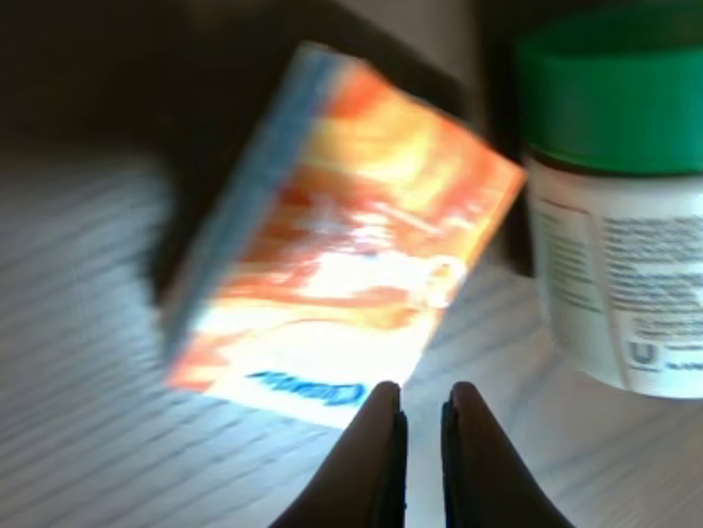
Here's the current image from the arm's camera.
Seen from the camera, does reaching the orange pack from its left put the hand between the green round lid and the orange pack? -> No
If the photo were cut vertically halfway between the orange pack and the green round lid, would the orange pack be on the left or right piece? -> Left
Scanning the photo bottom row first and moving up, which gets encountered later, the green round lid or the orange pack? -> The green round lid
If the robot must leave behind whichever item appears nearer the top of the photo, which of the green round lid or the orange pack does it take? -> The orange pack
